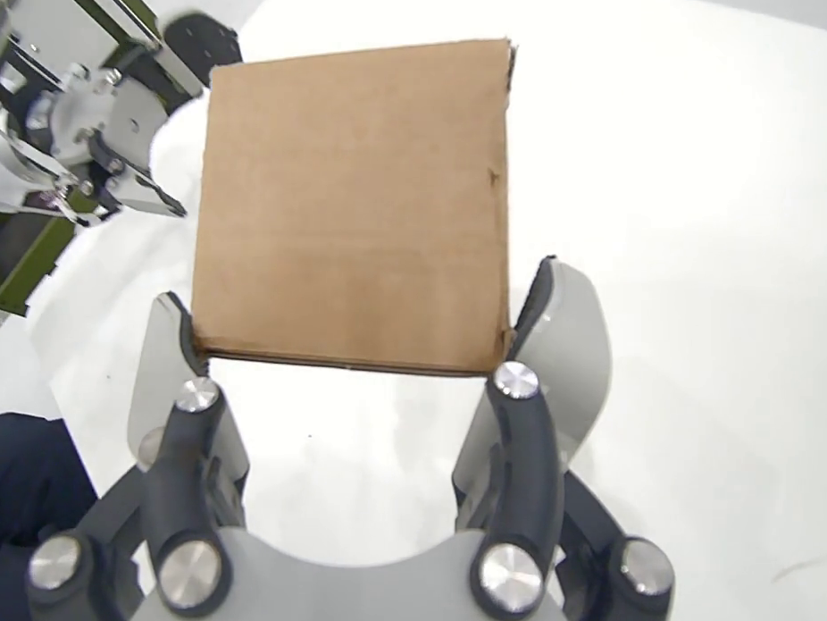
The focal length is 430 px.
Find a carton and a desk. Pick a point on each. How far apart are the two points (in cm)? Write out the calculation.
Carton: at (353, 211), depth ≈ 10.3 cm
Desk: at (706, 184), depth ≈ 24.7 cm
Offset across the image ≈ 21.4 cm
Depth offset = 24.7 − 10.3 = 14.4 cm
Straight-line distance = √(offset across the image² + depth offset²) = √(21.4² + 14.4²) = 25.8 cm
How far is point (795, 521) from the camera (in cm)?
18.0
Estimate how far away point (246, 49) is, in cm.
50.7
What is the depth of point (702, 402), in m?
0.214
